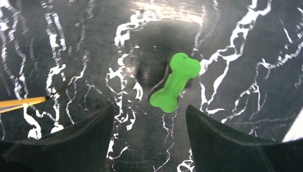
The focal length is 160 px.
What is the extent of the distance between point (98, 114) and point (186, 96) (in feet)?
0.420

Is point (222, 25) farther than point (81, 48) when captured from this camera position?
No

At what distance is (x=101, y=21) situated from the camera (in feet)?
0.606

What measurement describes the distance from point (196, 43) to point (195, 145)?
120mm

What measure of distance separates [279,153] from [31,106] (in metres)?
0.296

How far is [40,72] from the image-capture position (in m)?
0.215

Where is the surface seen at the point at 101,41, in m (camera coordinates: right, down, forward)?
(-0.063, -0.058, 0.193)

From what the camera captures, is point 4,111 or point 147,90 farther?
point 4,111

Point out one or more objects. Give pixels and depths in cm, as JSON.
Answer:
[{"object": "green bone-shaped eraser", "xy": [175, 81], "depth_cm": 18.1}]

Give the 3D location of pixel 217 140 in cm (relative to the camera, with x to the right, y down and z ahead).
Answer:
(3.2, 2.6, 7.5)

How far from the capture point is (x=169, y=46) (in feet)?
0.618

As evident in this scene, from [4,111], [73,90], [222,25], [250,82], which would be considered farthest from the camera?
[4,111]

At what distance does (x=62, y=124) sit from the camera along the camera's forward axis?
0.244 meters

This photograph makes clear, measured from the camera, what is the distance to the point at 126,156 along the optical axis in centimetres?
25.6

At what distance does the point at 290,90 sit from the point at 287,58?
0.043 metres

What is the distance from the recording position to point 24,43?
0.202 metres

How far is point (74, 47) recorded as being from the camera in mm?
199

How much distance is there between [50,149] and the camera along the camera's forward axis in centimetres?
5.4
